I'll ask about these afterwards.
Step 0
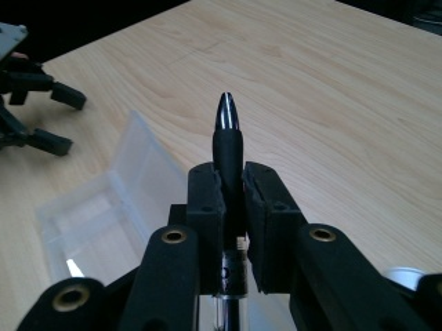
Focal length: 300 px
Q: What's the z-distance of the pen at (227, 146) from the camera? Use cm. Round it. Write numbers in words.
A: ten centimetres
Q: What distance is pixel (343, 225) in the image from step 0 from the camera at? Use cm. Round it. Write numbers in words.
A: twenty-six centimetres
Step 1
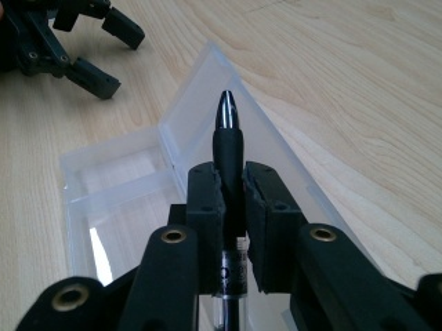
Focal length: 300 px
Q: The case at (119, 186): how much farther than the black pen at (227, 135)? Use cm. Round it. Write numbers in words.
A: eleven centimetres
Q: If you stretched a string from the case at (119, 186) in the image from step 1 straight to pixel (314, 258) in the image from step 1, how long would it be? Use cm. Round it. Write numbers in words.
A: seventeen centimetres
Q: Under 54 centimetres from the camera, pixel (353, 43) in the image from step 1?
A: yep
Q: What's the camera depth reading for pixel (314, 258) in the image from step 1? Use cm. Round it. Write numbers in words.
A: six centimetres
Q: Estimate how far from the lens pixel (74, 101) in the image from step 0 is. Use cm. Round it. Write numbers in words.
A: thirty-six centimetres
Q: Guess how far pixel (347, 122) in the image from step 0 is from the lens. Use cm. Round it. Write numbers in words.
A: thirty-three centimetres
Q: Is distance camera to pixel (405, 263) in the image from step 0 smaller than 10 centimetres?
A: nope
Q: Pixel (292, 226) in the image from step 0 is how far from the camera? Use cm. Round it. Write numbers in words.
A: eight centimetres
